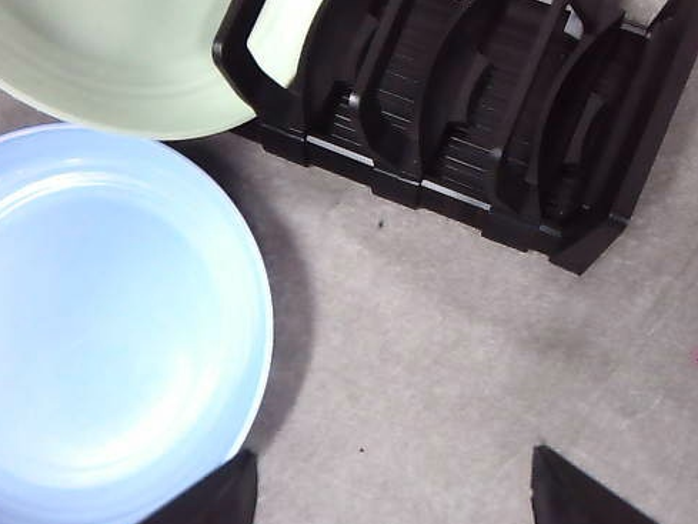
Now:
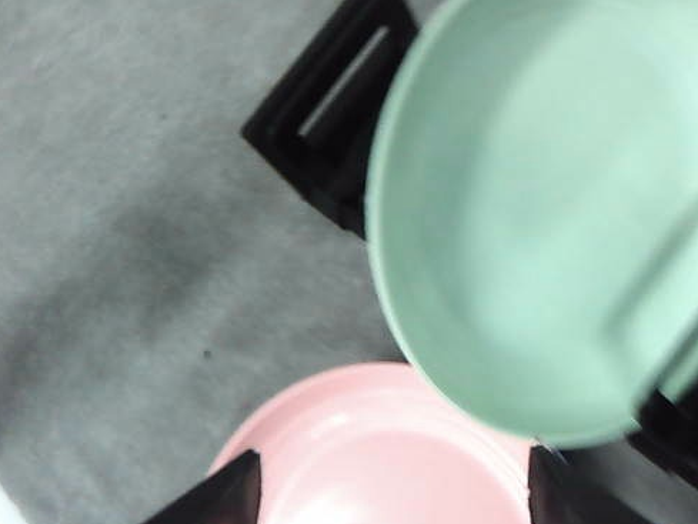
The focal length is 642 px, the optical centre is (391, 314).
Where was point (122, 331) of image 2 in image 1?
out of view
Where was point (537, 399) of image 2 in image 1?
[142, 102]
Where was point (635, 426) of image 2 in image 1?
[250, 113]
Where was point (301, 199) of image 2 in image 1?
out of view
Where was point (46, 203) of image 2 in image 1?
out of view
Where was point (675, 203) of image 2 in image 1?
out of view
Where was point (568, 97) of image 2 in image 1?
out of view
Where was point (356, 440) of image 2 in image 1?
[3, 229]
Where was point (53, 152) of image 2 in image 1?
out of view
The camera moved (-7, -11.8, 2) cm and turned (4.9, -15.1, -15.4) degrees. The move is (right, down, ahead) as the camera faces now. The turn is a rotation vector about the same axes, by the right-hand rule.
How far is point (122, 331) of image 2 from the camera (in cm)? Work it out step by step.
Same point in image 1: out of view, so can't triangulate
Depth by eye ≈ 42.1 cm
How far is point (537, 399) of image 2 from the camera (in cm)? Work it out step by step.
Same point in image 1: (142, 102)
Lens distortion: small
Without the rotation = (142, 102) rotated by (-4.9, 15.1, 15.4) degrees = (376, 138)
Parallax in y = 138 - 399 = -261 px
Pixels from centre = 138 - 314 = -176 px
Depth = (focal length × move down - pixels from centre × move ahead) / parallax = (642 × (-11.8) - (-176) × 2) / (-261) = (-7575.6 - (-352)) / (-261) = -7223.6 / (-261) = 27.7 cm
